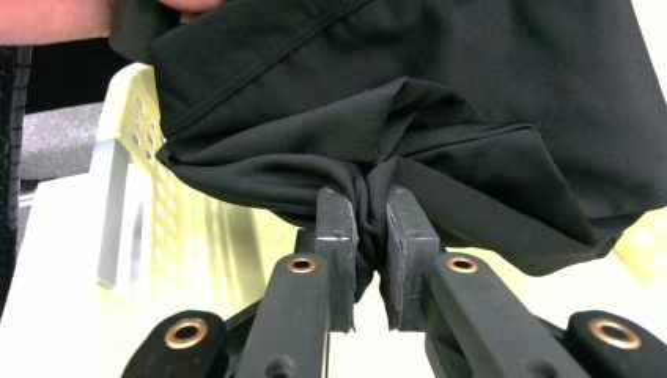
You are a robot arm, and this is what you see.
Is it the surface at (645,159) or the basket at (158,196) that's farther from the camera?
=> the basket at (158,196)
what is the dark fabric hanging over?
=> the dark fabric is over a pale yellow basket.
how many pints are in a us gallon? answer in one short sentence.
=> there are 8 pints in a us gallon.
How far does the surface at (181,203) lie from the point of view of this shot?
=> Maybe 23.7 centimeters.
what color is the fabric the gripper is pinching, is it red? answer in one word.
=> black
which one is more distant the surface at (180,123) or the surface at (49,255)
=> I think the surface at (49,255).
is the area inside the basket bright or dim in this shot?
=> bright, nearly washed out
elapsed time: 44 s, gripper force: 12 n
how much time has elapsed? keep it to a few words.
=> 44 s
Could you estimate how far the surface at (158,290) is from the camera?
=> Roughly 17.4 centimeters.
